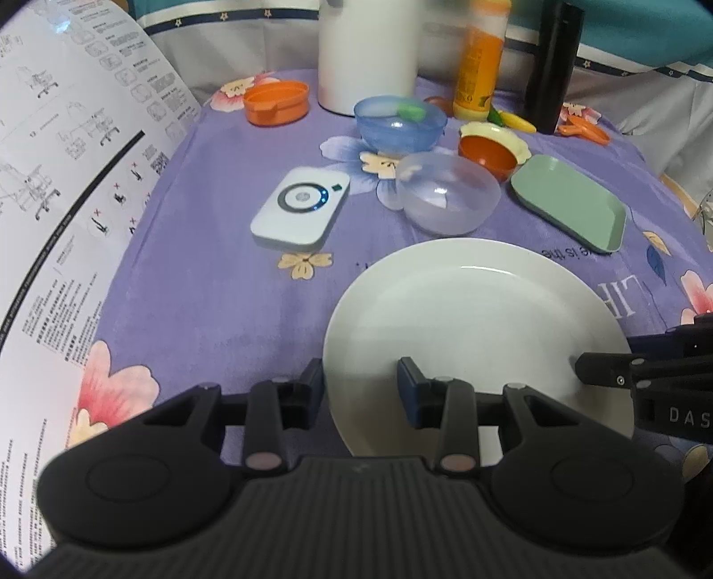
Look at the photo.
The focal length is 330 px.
Prompt: What's the distance to the spot at pixel column 240, row 226 from the camera position?
Response: Seen from the camera, the spot at pixel column 240, row 226 lies at a depth of 10.6 inches.

Prompt: From where the camera sits, does the spot at pixel column 350, row 329 lie nearer than the spot at pixel column 401, row 91?
Response: Yes

Prompt: The spot at pixel column 615, row 320 or the spot at pixel column 263, row 440, farther from camera?
Response: Of the spot at pixel column 615, row 320 and the spot at pixel column 263, row 440, the more distant from the viewpoint is the spot at pixel column 615, row 320.

Prompt: Guess how far the spot at pixel column 610, row 173 is from the lens.
Response: The depth of the spot at pixel column 610, row 173 is 14.7 inches.

